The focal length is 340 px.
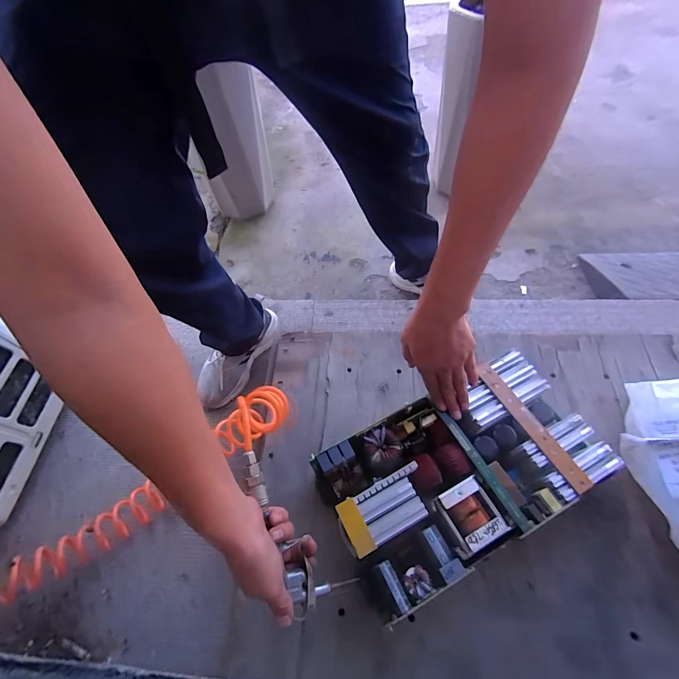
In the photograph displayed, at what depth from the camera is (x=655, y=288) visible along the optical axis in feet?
3.05

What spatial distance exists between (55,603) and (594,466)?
0.91 metres

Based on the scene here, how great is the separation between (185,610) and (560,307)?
106.9 centimetres

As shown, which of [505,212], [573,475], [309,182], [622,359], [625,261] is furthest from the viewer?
[309,182]

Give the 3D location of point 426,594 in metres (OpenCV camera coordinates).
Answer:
(0.098, 0.290, 0.383)

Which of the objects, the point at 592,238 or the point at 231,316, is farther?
the point at 592,238

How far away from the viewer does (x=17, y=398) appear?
659 millimetres

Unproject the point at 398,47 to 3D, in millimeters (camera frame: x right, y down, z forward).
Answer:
(90, -445, 511)

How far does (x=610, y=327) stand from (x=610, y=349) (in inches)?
9.69

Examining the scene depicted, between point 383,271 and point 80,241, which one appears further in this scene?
point 383,271

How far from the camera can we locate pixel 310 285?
1.09 metres

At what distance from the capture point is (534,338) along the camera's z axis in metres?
0.69

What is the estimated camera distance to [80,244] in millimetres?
214

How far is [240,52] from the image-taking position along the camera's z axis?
377 mm

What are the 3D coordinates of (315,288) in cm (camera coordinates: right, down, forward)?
(-8.0, -16.7, 108.4)

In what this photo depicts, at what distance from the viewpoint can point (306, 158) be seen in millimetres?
1511

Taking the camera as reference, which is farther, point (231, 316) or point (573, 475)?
point (231, 316)

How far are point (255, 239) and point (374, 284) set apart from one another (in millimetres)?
506

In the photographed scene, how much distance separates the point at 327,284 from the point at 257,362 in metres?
0.39

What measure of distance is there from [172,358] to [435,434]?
1.433 ft

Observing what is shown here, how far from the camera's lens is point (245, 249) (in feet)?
3.95

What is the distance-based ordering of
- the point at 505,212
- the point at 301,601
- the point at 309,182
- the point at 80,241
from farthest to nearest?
the point at 309,182 → the point at 301,601 → the point at 505,212 → the point at 80,241

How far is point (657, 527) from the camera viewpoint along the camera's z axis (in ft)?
1.65
